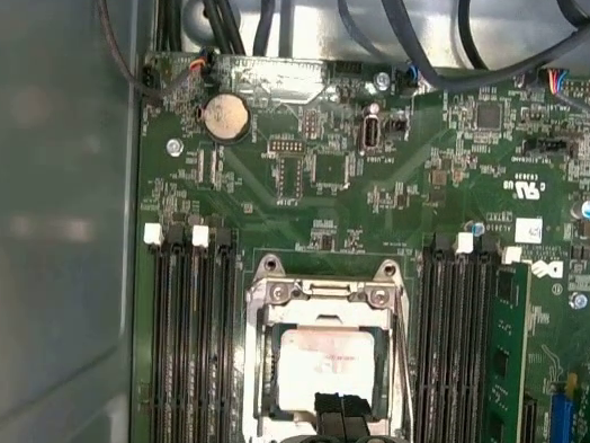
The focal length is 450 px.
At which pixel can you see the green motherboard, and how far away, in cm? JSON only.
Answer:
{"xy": [407, 182], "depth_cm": 21.1}

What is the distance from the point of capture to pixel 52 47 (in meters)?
0.145

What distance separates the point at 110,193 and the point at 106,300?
0.045m

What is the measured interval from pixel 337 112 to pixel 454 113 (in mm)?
56

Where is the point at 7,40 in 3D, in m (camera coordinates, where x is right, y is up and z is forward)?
(-0.077, 0.048, 0.124)

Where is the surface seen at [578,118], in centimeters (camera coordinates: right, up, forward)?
(13.8, 5.0, 21.1)

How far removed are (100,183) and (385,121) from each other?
12.8 centimetres

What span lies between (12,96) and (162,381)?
0.447ft

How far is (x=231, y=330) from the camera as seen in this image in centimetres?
20.9

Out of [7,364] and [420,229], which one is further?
[420,229]

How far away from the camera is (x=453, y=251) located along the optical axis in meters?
0.200

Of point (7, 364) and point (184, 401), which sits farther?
point (184, 401)

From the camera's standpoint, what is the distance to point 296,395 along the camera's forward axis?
0.202 meters

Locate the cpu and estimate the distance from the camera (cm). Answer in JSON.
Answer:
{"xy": [323, 354], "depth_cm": 20.2}

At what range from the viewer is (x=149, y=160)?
213 mm

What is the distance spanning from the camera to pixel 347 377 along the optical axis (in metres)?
0.202

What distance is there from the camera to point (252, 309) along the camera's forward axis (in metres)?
0.209

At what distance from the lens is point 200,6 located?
0.751 ft

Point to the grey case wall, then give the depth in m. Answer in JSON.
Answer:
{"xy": [45, 249], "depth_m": 0.145}

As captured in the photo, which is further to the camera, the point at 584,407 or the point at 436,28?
the point at 436,28
